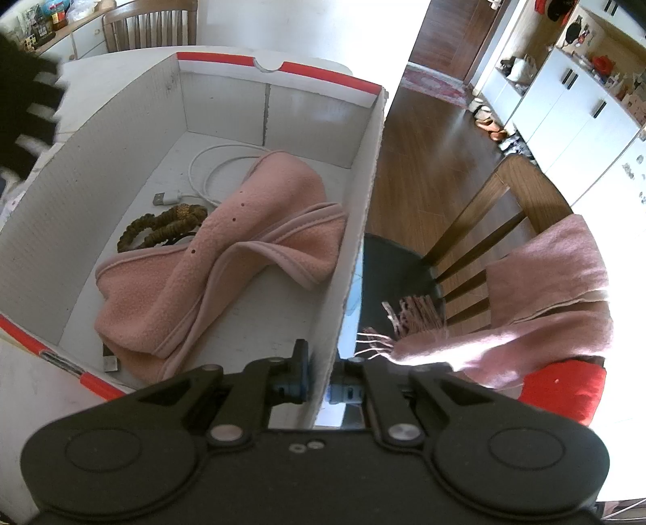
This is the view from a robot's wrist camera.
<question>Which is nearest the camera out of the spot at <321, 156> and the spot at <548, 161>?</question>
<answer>the spot at <321, 156></answer>
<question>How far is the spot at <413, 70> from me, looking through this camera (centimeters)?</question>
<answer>215.3 cm</answer>
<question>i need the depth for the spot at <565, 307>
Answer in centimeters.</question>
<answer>30.0 cm</answer>
